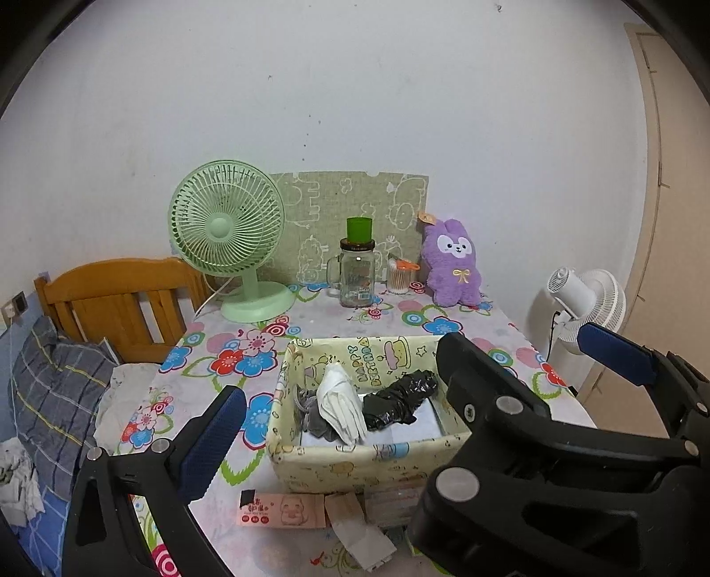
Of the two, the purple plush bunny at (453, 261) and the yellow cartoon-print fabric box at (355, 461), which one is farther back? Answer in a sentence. I think the purple plush bunny.
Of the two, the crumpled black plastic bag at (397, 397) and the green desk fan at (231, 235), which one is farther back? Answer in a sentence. I think the green desk fan.
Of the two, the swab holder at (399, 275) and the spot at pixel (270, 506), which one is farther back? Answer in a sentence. I think the swab holder at (399, 275).
